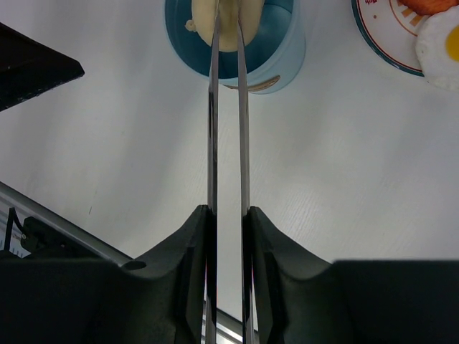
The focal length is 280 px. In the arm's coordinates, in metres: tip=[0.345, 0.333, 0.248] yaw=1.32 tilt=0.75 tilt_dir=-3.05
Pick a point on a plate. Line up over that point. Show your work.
Plate: at (388, 25)
Where the gripper would land: (283, 160)
Offset right in the picture ≈ 0.111 m
Offset up in the picture ≈ 0.151 m
Picture right, in the arm's axes = (cos(yaw), sin(yaw)) = (cos(1.32), sin(1.32)) = (0.248, 0.969)
Picture up, in the arm's axes = (-sin(yaw), cos(yaw)) = (-0.969, 0.248)
Move = offset right × picture right + offset up × picture up = 0.111 × (0.248, 0.969) + 0.151 × (-0.969, 0.248) = (-0.119, 0.145) m
New position = tip + move = (0.345, 0.333) + (-0.119, 0.145) = (0.226, 0.478) m
Distance to move = √((-0.119)² + 0.145²) = 0.188 m
Lined up already (within 0.02 m)? 0.188 ≥ 0.02, so no
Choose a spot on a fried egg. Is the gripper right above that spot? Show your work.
Fried egg: at (437, 43)
Where the gripper would land: (283, 160)
Offset right in the picture ≈ 0.154 m
Offset up in the picture ≈ 0.126 m
Picture right, in the arm's axes = (cos(yaw), sin(yaw)) = (cos(1.32), sin(1.32)) = (0.248, 0.969)
Picture up, in the arm's axes = (-sin(yaw), cos(yaw)) = (-0.969, 0.248)
Move = offset right × picture right + offset up × picture up = 0.154 × (0.248, 0.969) + 0.126 × (-0.969, 0.248) = (-0.084, 0.180) m
New position = tip + move = (0.345, 0.333) + (-0.084, 0.180) = (0.261, 0.513) m
Distance to move = √((-0.084)² + 0.180²) = 0.199 m
Lined up (within 0.02 m)? 0.199 ≥ 0.02, so no
